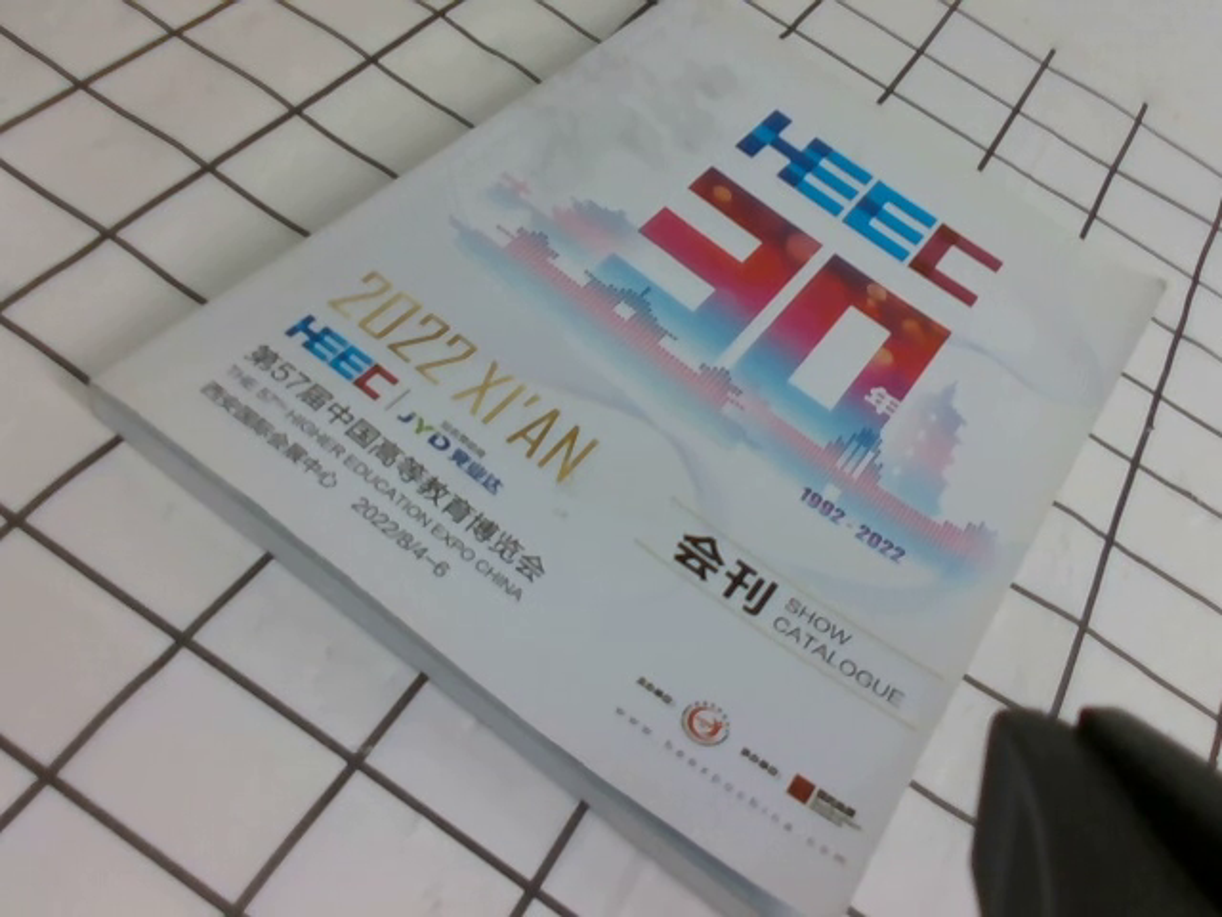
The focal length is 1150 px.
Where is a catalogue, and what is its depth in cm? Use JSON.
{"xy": [631, 440], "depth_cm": 31.5}
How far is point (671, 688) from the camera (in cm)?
27.6
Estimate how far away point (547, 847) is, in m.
0.264
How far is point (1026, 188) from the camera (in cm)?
46.5
